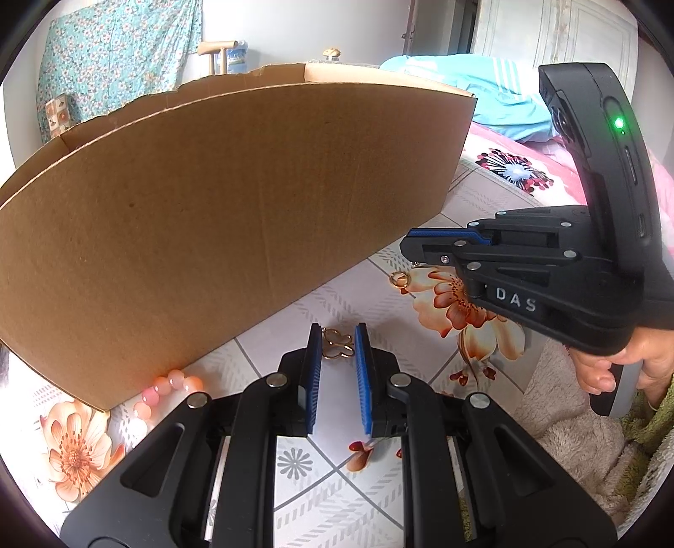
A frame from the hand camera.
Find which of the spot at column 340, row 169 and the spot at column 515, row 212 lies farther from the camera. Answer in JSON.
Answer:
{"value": "spot at column 515, row 212"}
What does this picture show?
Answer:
A black gripper with blue-lined jaws is around a small metal trinket on a floral tiled-pattern surface, beside a large cardboard box and a second gripper held by a hand.
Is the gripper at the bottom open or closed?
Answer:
Nearly closed, around a small trinket
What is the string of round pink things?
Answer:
A beaded bracelet
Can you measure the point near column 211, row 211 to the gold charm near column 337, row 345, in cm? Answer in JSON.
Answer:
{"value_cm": 9.0}
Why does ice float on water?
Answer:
Ice is less dense than liquid water.
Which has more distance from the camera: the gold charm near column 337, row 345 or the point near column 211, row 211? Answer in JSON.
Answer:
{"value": "gold charm"}
